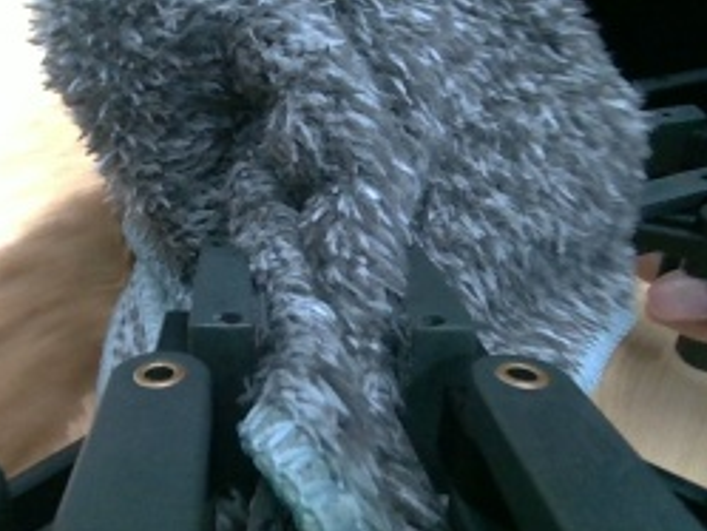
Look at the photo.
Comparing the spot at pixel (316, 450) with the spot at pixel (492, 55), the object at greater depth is the spot at pixel (492, 55).
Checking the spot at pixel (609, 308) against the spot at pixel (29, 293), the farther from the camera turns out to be the spot at pixel (29, 293).
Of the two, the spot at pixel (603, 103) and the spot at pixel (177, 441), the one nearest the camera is the spot at pixel (177, 441).
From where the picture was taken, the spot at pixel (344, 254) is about 95 millimetres away.
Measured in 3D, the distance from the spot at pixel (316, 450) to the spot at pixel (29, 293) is 205 millimetres.
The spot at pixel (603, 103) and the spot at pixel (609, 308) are 42 millimetres apart.
